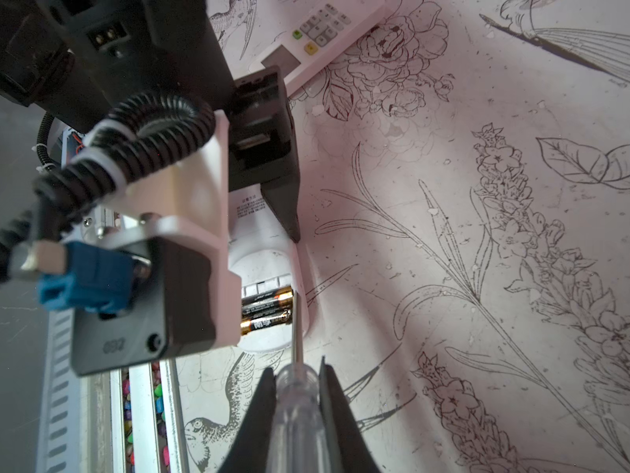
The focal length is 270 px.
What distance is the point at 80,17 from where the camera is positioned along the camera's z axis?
0.083 metres

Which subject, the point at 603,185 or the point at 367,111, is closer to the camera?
the point at 603,185

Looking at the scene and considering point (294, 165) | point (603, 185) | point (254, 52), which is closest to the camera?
point (294, 165)

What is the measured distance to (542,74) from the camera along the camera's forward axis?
199 mm

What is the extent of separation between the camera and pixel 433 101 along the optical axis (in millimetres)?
214

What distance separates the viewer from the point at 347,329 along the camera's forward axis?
179mm

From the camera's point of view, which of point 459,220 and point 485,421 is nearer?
point 485,421

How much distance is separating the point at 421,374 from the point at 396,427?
0.103ft

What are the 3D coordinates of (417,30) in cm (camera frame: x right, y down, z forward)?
(9.0, -17.0, 23.8)

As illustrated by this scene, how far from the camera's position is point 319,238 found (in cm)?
20.3

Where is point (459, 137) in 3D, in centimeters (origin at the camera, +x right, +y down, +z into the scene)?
(10.4, -6.7, 20.0)

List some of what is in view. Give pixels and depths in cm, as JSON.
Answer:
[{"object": "screwdriver", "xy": [295, 418], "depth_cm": 7.3}]

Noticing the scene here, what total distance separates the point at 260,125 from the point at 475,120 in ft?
0.550

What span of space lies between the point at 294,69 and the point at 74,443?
34.2 cm

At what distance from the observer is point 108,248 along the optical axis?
72 millimetres

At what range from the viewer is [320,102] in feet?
0.793

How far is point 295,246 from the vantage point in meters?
0.201

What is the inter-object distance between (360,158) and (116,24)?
166mm
